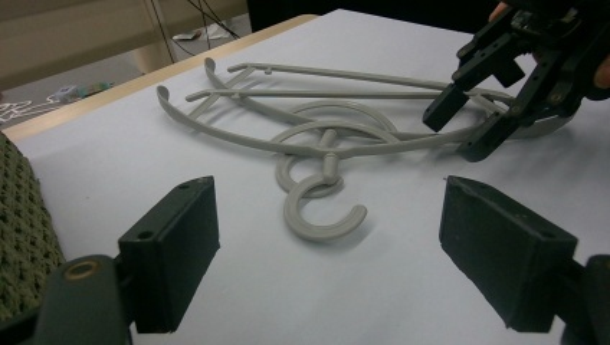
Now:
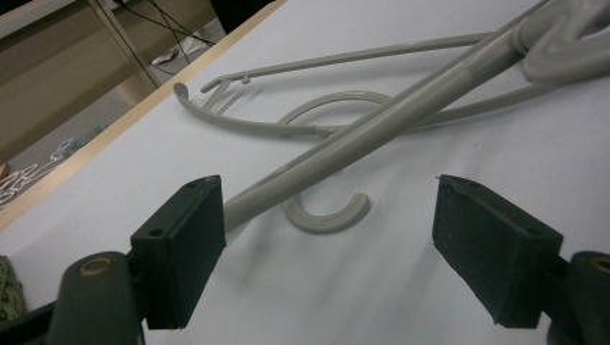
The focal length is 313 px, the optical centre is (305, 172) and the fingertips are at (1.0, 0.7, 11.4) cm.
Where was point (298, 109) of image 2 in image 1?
[306, 105]
